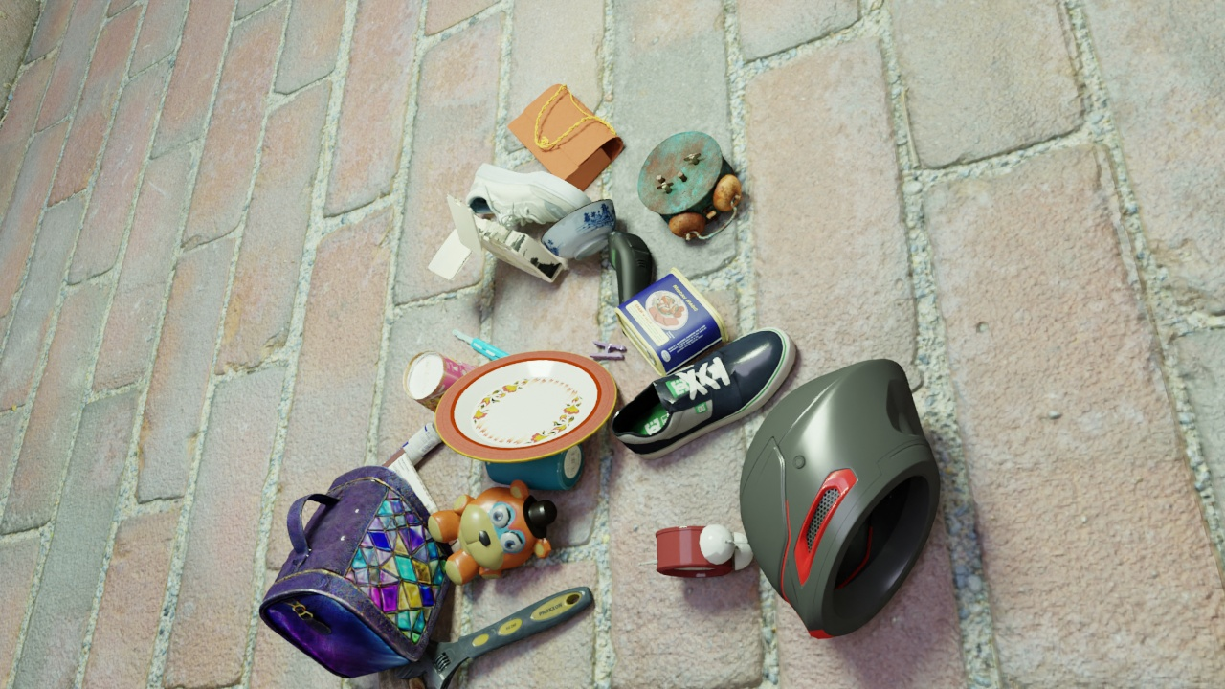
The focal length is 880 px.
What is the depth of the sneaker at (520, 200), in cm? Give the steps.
Opposite edges: (470, 186), (589, 203)
Real size across the line of sight: about 17.5 cm
Size in pixels = sqrt((589 - 470)^2 + (203 - 186)^2) = 120 px
Distance = focal length * real size / size in pixels = 880 * 17.5 / 120 = 128.3 cm
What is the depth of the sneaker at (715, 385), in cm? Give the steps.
Opposite edges: (618, 440), (797, 349)
Real size across the line of sight: about 23.3 cm
Size in pixels = sqrt((797 - 618)^2 + (440 - 349)^2) = 201 px
Distance = focal length * real size / size in pixels = 880 * 23.3 / 201 = 102.0 cm
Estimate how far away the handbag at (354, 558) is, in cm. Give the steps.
Opposite edges: (353, 468), (353, 678)
Real size across the line of sight: about 25.5 cm
Size in pixels = 678 - 468 = 210 px
Distance = focal length * real size / size in pixels = 880 * 25.5 / 210 = 106.9 cm
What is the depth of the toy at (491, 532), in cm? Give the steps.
Opposite edges: (446, 560), (556, 515)
Real size across the line of sight: about 14.7 cm
Size in pixels = sqrt((556 - 446)^2 + (560 - 515)^2) = 119 px
Distance = focal length * real size / size in pixels = 880 * 14.7 / 119 = 108.7 cm
